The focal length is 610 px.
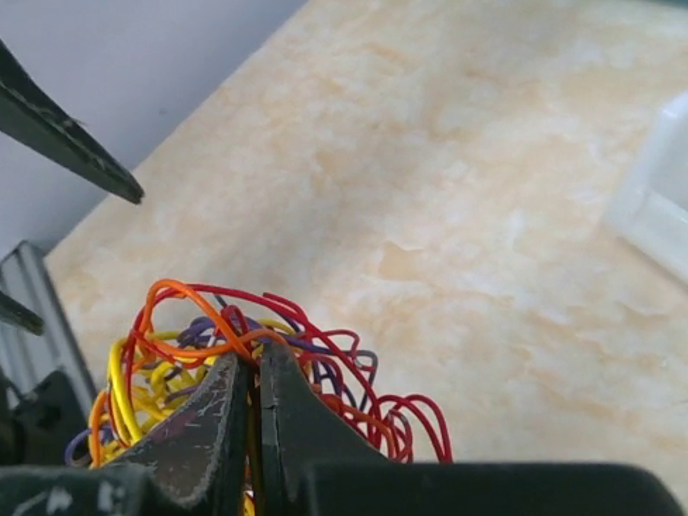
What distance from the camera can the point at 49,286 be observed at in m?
0.591

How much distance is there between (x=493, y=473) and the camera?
3.4 centimetres

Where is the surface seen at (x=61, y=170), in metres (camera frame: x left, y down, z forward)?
(0.306, -0.095, 0.630)

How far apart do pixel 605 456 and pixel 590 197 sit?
0.156m

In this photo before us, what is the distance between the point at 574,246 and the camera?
0.375 m

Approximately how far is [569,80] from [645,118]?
0.063 m

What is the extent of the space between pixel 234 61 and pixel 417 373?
1.488 ft

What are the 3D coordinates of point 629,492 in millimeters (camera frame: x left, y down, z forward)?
(-15, 13, 34)

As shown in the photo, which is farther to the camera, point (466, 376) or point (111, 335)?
point (111, 335)

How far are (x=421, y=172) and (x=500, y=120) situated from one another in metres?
0.065

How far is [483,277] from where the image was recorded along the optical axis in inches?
15.36

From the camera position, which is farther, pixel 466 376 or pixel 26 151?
pixel 26 151

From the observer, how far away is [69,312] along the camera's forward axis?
0.551m

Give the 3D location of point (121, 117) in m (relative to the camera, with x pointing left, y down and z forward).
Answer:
(0.241, -0.152, 0.638)

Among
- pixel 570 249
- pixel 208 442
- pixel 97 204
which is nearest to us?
pixel 208 442

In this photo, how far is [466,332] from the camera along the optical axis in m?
0.376

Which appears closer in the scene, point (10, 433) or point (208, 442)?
point (208, 442)

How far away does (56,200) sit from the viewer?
2.109 ft

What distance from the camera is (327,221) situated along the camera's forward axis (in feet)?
1.544

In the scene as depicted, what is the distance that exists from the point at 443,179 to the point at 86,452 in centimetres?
33.4

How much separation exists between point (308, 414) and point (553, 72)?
417mm

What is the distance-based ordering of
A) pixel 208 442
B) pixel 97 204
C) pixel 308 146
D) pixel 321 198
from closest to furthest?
1. pixel 208 442
2. pixel 321 198
3. pixel 308 146
4. pixel 97 204

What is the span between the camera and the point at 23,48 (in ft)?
1.802
